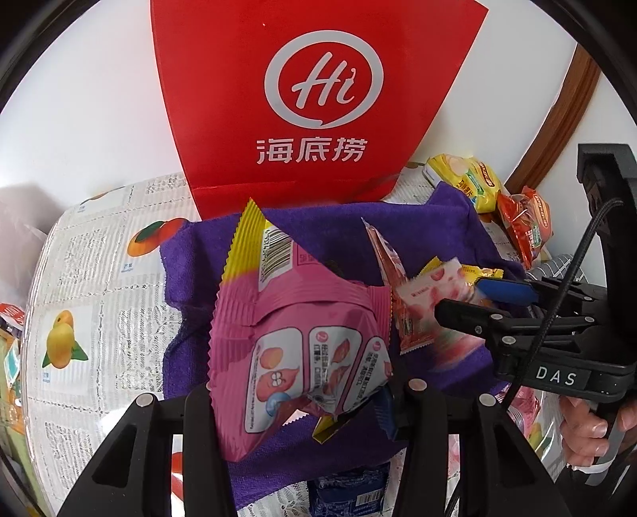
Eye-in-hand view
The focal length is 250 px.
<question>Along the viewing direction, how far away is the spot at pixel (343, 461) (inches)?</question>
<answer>4.7 in</answer>
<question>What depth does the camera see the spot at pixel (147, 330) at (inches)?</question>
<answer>6.9 in</answer>
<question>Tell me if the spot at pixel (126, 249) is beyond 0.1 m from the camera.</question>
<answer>yes</answer>
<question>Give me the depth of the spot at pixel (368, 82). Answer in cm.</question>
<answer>13.2 cm</answer>
